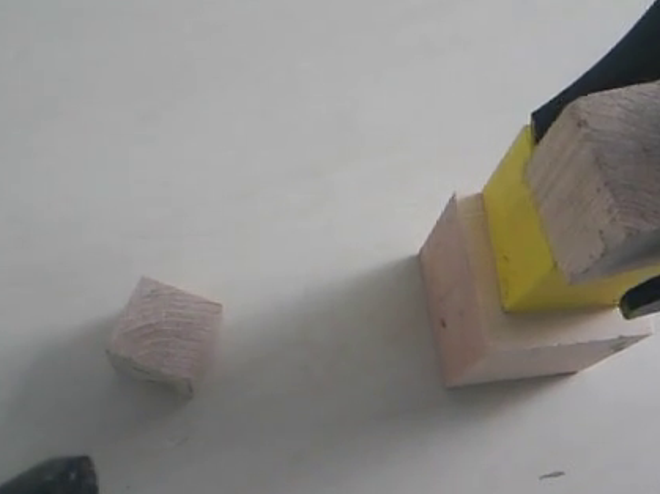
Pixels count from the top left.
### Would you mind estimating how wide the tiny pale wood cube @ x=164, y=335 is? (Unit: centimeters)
4.3

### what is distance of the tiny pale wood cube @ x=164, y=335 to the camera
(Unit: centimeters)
34.6

